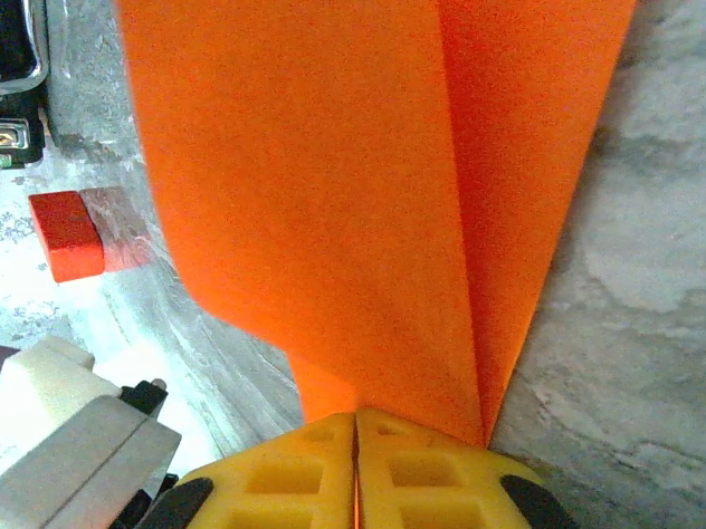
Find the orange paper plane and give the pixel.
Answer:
(352, 188)

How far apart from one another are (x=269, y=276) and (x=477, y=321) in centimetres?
4.8

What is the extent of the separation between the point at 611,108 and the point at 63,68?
0.31m

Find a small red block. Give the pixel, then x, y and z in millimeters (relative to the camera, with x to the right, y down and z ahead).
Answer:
[67, 234], at (-184, -19, 279)

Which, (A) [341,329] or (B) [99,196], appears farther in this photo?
(B) [99,196]

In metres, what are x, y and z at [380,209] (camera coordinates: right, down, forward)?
(0.004, -0.009, 0.072)

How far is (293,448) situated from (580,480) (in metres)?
0.04

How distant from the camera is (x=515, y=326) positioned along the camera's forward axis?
0.06 meters

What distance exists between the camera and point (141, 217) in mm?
199

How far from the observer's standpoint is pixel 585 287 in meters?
0.05

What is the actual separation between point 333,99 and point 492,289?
0.04 m

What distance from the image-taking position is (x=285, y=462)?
71mm

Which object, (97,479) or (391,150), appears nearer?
(391,150)

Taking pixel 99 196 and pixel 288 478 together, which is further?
pixel 99 196

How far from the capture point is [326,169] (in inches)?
3.03

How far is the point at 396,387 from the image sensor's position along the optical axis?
8.2 centimetres

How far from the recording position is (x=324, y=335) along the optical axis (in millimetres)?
90

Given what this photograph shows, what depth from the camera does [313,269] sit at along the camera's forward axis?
8.6 cm

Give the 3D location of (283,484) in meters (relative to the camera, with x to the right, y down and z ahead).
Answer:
(-0.012, 0.037, 0.072)
